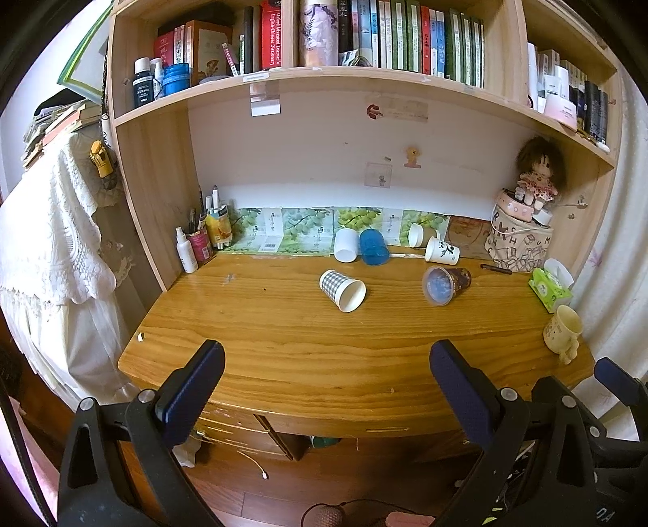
Locate a checked paper cup with one point. Answer: 342,290
Kindly provide the distance between the panda-print paper cup located at 441,250 and the spot at pixel 142,363. Round it. Say it as you would aloud. Answer: seventy-five centimetres
